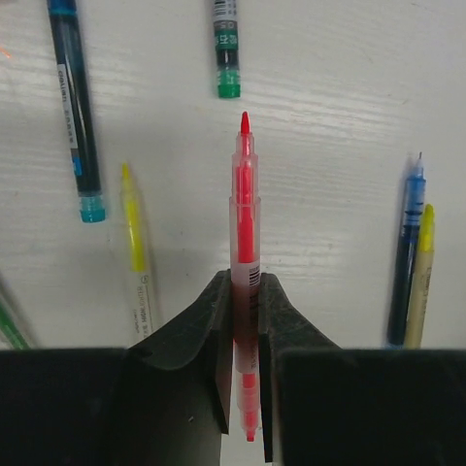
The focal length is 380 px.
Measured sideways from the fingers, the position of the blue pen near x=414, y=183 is 0.085 meters right.
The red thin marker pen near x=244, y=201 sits 0.038 meters from the gripper's fingertips.
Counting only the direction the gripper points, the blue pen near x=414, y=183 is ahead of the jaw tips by 0.066 meters.
